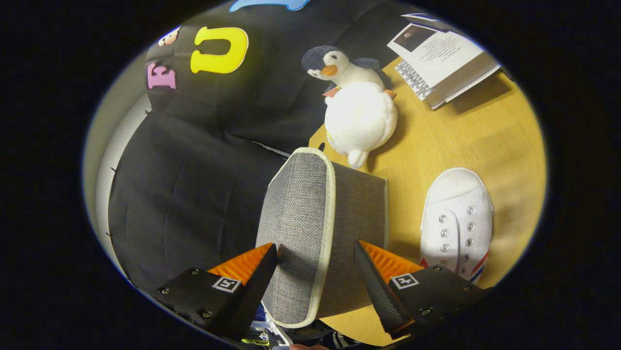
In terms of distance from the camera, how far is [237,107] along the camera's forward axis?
691 mm

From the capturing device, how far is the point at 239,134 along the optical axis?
954 millimetres

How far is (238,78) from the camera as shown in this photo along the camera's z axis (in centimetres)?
49.0

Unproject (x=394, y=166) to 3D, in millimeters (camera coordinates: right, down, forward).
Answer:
(141, -30, 258)

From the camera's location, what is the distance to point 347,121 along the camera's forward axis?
0.816ft

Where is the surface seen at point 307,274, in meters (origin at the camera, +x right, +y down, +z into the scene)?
(-0.006, 0.097, 0.122)

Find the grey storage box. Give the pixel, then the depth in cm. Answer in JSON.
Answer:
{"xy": [320, 233], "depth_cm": 13.8}

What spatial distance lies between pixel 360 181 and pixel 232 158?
0.95m

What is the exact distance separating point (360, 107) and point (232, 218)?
929 millimetres

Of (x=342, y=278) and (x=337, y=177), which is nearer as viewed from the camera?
(x=342, y=278)

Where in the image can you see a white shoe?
(456, 223)

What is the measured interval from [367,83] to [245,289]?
342 mm

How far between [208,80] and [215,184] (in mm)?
696

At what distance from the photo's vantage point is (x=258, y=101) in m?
0.64

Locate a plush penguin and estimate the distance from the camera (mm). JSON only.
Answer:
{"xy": [356, 109], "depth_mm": 232}

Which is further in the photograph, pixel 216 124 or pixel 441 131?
pixel 216 124

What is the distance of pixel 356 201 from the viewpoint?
7.92 inches

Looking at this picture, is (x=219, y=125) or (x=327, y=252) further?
(x=219, y=125)

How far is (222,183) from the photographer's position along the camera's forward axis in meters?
0.87

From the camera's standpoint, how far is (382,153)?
0.968ft
